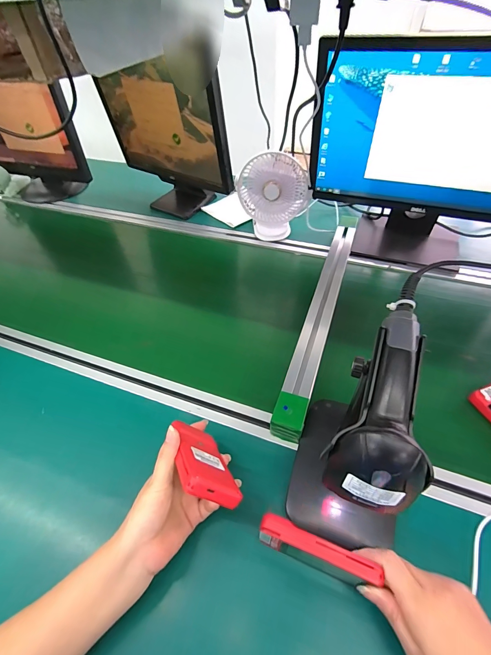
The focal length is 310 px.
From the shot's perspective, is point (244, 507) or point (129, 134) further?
point (129, 134)

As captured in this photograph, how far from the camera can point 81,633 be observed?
0.888ft

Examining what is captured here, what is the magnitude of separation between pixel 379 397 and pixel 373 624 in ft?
0.906

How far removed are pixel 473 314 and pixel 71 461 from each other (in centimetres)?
74.1

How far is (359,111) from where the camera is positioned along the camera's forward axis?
54.9 cm

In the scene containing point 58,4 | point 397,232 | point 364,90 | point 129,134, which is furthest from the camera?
point 129,134

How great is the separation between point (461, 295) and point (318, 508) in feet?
1.915

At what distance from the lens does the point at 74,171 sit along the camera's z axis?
927 mm

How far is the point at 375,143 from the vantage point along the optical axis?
58.2cm

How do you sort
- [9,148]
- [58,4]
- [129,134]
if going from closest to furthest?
[58,4]
[129,134]
[9,148]

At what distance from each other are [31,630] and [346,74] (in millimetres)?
800

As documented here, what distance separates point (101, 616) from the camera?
0.277 m

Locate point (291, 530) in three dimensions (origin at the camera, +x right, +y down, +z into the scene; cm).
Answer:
(4.6, 20.3, 31.4)

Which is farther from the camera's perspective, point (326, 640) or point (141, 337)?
point (141, 337)

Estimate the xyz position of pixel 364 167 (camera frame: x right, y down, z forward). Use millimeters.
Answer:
(235, -315, 622)

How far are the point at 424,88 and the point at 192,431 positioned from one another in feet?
2.040

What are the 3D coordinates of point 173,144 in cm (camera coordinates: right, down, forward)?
(-17.3, -43.8, 75.4)

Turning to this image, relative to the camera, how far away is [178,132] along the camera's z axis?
2.368 ft

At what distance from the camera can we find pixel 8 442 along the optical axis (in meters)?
0.457

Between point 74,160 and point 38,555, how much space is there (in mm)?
939

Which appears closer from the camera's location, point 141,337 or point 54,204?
point 54,204

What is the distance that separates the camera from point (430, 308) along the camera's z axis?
64.0 cm

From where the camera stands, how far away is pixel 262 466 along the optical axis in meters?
0.433
